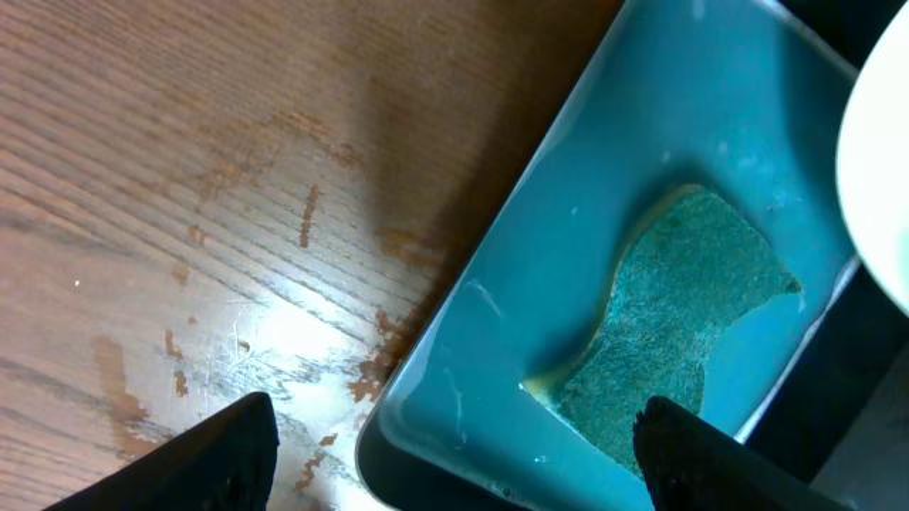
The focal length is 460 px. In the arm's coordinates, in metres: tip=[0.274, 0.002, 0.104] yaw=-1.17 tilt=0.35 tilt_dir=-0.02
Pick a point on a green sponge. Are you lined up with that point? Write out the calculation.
Green sponge: at (699, 271)
Where the gripper would land: (416, 296)
Gap right in the picture ≈ 0.115 m
Gap up in the picture ≈ 0.015 m
Picture right, in the arm's axes = (cos(yaw), sin(yaw)) = (cos(-1.17), sin(-1.17)) = (0.390, -0.921)
Picture up, in the arm's axes = (-sin(yaw), cos(yaw)) = (0.921, 0.390)
Move = gap right * picture right + gap up * picture up = 0.115 * (0.390, -0.921) + 0.015 * (0.921, 0.390) = (0.059, -0.100) m
New position = tip + move = (0.274, 0.002) + (0.059, -0.100) = (0.333, -0.098) m
Distance to move = sqrt(0.059^2 + (-0.100)^2) = 0.116 m
Lined up (within 0.02 m)? 0.116 >= 0.02, so no
